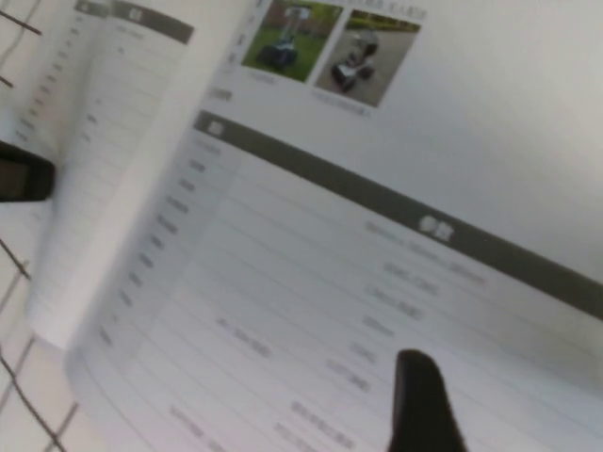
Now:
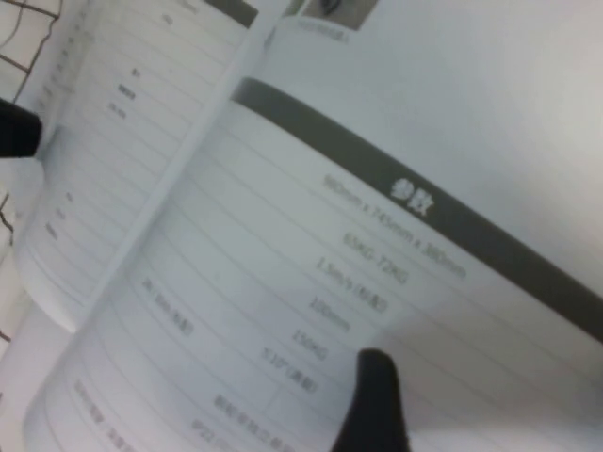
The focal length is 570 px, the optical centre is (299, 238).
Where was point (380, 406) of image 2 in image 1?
on the gripper
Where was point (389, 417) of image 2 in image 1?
on the gripper
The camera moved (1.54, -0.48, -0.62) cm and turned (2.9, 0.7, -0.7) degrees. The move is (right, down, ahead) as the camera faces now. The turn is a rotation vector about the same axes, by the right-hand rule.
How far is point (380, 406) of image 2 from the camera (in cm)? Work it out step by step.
Same point in image 1: it moves with the camera, so can't triangulate
Depth by eye: about 9.2 cm
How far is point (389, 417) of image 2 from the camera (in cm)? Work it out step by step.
Same point in image 1: it moves with the camera, so can't triangulate
Depth by eye: about 8.9 cm
